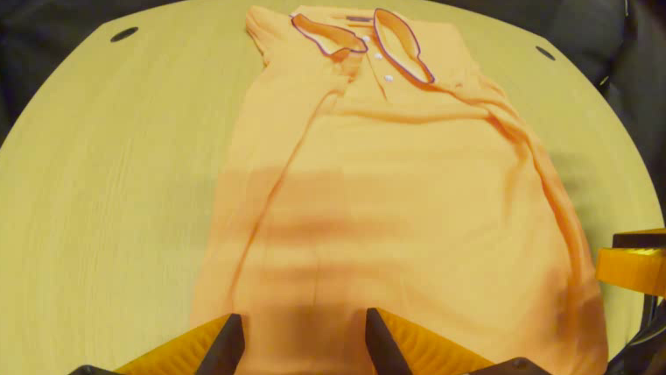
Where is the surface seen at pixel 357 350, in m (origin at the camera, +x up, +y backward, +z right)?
(-0.112, -0.144, 0.018)

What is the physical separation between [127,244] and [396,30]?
1.330ft

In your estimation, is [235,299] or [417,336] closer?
[417,336]

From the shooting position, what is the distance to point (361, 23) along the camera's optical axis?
333mm

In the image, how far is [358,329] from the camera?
0.499 ft

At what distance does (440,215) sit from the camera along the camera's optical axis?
0.199 metres

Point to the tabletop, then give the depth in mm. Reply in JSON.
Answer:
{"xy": [110, 177], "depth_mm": 198}

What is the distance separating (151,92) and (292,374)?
346mm

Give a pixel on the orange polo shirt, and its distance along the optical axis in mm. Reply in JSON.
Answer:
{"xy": [389, 221], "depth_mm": 193}

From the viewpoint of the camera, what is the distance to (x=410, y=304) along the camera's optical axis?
0.538 ft

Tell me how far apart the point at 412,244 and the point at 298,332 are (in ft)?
0.329

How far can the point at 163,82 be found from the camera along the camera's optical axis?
0.273 meters

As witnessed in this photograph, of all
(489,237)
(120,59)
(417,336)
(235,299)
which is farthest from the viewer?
(120,59)

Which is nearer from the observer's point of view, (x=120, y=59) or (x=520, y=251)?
(x=520, y=251)

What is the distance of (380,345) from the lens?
0.366ft

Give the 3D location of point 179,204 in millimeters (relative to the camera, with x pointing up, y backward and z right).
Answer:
(-14, -190, -116)

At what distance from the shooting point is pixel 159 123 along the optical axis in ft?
0.771

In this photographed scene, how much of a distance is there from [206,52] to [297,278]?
1.132ft

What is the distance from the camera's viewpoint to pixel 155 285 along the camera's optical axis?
0.509 feet
